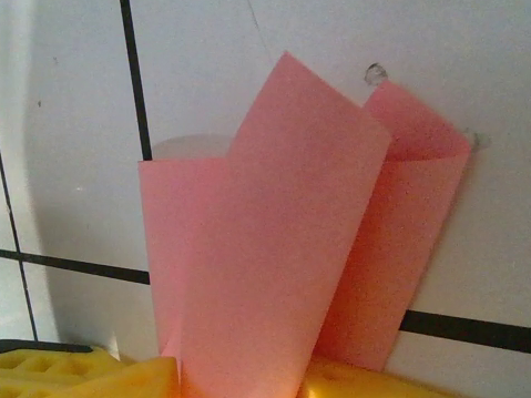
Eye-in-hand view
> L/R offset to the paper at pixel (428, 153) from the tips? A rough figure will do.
Around 1in to the right.
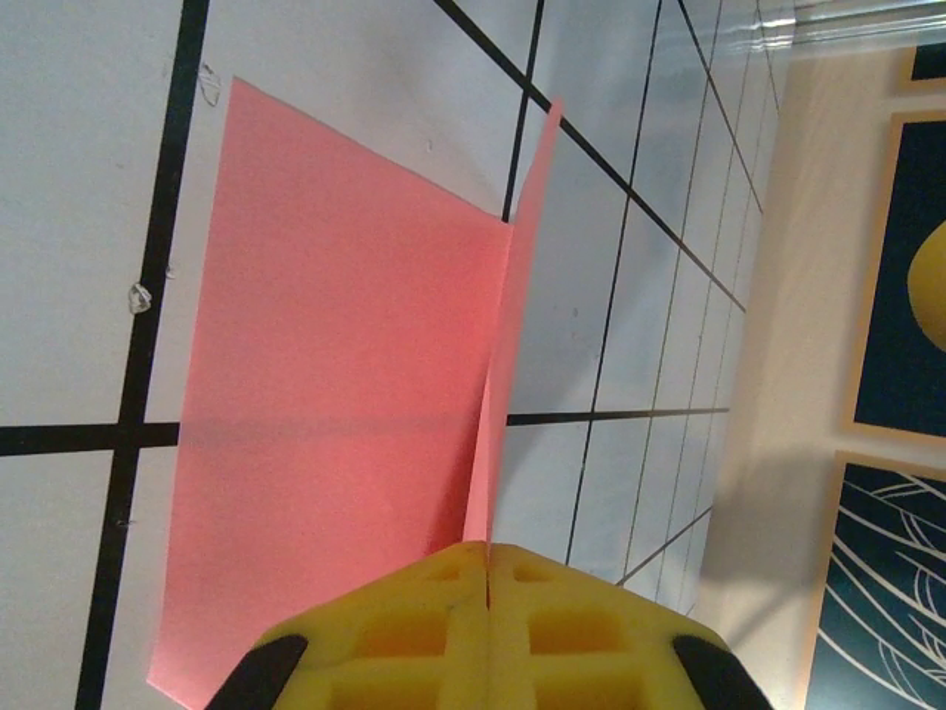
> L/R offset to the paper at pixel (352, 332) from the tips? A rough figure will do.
Around 1in to the left.
